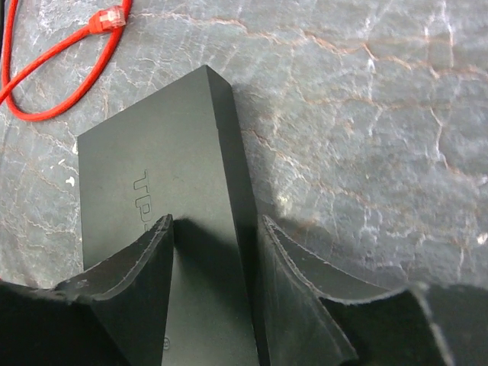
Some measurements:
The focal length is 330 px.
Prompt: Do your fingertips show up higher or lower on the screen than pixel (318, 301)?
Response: higher

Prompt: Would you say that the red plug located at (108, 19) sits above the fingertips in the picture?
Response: yes

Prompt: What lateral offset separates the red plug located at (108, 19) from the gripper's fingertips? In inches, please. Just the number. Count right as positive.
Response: -3

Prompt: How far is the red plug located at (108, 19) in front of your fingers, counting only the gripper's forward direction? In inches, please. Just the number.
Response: 6

